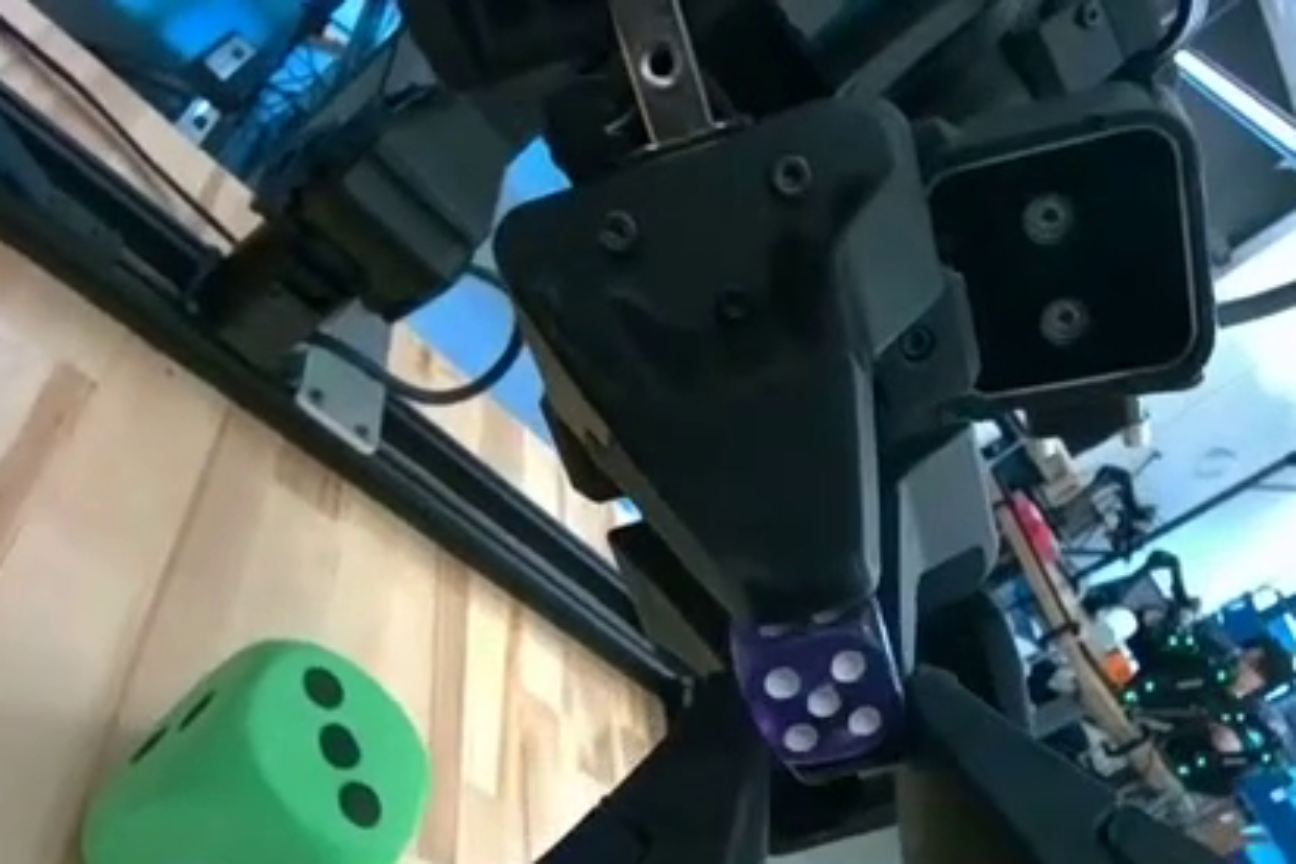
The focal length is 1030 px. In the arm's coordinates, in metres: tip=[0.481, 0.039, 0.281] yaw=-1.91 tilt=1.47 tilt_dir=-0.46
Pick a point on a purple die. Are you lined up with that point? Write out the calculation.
Purple die: pixel (818, 693)
Where the gripper would land, going straight down: below the picture
Gap right in the picture ≈ -0.013 m
Gap up in the picture ≈ -0.009 m (measured in the arm's xy plane; from this camera angle, the point appears above the landing spot)
Picture right, in the arm's axes = (cos(yaw), sin(yaw)) = (cos(-1.91), sin(-1.91)) = (-0.333, -0.943)
Picture up, in the arm's axes = (-sin(yaw), cos(yaw)) = (0.943, -0.333)
Move = gap right × picture right + gap up × picture up = -0.013 × (-0.333, -0.943) + (-0.009) × (0.943, -0.333) = (-0.004, 0.015) m
Target = tip + move = (0.481, 0.039) + (-0.004, 0.015) = (0.477, 0.054) m
Distance to move = √((-0.004)² + 0.015²) = 0.016 m
Lined up (within 0.02 m)? 0.016 < 0.02, so yes
